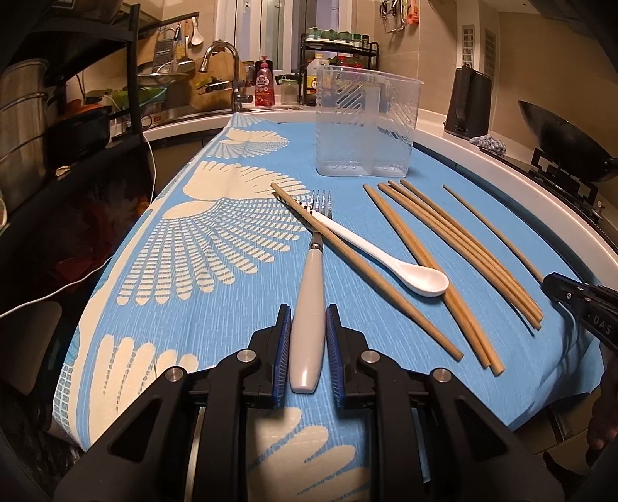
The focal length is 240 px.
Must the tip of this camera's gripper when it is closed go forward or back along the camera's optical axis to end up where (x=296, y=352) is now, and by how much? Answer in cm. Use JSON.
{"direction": "back", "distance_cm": 3.1}

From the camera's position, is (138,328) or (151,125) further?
(151,125)

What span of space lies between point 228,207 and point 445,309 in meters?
0.206

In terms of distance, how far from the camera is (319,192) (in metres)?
0.261

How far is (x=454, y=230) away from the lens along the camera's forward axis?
7.64 inches

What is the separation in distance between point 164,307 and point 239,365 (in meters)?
0.079

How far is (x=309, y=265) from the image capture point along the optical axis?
152 mm

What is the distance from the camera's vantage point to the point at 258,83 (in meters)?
0.942

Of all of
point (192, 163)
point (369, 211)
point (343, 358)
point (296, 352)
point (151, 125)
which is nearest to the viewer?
point (343, 358)

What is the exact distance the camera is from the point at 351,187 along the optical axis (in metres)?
0.279

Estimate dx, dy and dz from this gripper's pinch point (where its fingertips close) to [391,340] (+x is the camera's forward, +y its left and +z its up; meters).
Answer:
(-0.015, -0.044, -0.013)

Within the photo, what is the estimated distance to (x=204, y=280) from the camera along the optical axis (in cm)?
14.3

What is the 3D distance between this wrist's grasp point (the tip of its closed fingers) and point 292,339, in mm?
26

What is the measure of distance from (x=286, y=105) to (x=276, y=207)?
1059 millimetres

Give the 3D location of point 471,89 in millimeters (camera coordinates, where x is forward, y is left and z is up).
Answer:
(440, -468, 467)

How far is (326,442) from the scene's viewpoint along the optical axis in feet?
0.239

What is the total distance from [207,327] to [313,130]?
0.578 m

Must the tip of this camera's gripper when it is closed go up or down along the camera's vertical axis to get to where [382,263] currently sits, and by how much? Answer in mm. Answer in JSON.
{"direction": "up", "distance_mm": 26}

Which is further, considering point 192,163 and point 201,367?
point 192,163

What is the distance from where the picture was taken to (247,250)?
174mm

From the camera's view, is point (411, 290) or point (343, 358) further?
point (411, 290)

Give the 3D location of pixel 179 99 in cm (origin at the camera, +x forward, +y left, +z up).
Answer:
(93.0, 68.8, 80.3)

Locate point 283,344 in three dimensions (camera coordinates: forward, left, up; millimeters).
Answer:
(93, 11, -39)

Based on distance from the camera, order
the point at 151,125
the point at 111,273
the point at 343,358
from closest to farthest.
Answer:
the point at 343,358, the point at 111,273, the point at 151,125

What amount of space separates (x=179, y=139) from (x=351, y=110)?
624 millimetres

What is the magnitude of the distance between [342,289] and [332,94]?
0.241 metres

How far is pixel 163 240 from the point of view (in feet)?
0.550
